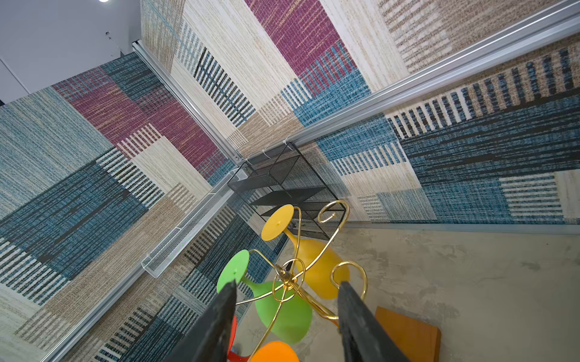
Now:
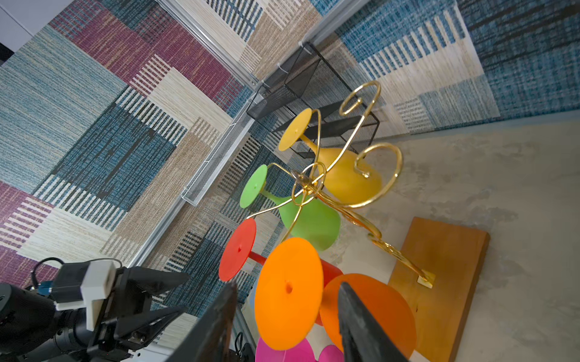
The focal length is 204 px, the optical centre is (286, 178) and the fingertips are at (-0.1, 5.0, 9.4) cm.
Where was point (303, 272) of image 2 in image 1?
out of view
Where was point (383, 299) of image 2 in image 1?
out of view
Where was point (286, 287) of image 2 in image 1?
out of view
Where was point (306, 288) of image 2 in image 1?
out of view
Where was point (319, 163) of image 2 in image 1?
[299, 260]
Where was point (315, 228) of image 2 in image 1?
[287, 320]
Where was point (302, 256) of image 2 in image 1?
[282, 359]
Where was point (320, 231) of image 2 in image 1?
[293, 322]
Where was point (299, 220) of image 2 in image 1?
[277, 316]
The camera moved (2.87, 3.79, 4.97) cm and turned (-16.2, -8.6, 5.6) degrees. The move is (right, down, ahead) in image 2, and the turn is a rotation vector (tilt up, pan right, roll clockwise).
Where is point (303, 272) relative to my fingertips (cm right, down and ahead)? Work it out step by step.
In image 1: out of view, so can't triangulate
Depth: about 16.1 cm
Right of the camera: about 1.3 cm
Down from the camera: about 6.9 cm
From the fingertips = (right, down, depth) - fingertips = (1.3, 6.9, 16.1) - (-0.1, 5.0, 9.4) = (1.4, 1.9, 6.7) cm
Between the fingers? no
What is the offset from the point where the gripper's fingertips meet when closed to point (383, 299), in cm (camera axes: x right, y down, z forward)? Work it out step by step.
In image 1: out of view, so can't triangulate
Depth: about 21.7 cm
Right of the camera: about 10.3 cm
Down from the camera: about 12.0 cm
From the fingertips = (right, down, depth) - fingertips = (10.3, 12.0, 21.7) - (-0.1, 5.0, 9.4) = (10.4, 7.0, 12.3) cm
Between the fingers? no
